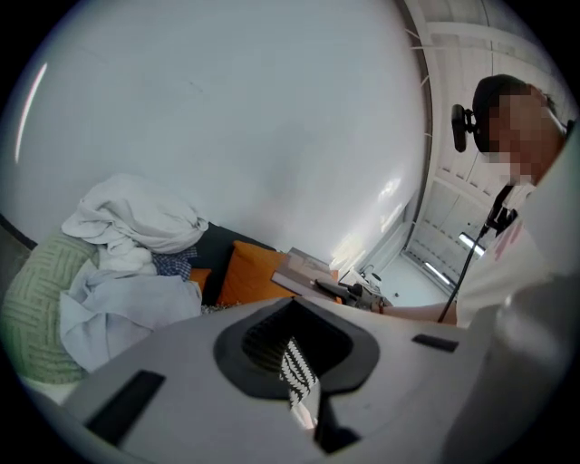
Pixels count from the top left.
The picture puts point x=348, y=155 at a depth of 655mm.
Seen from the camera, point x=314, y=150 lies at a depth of 546mm.
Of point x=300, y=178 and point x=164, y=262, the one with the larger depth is point x=300, y=178.
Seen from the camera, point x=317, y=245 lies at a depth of 983mm.
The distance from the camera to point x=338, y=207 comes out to 865mm.
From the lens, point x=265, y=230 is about 660mm away.
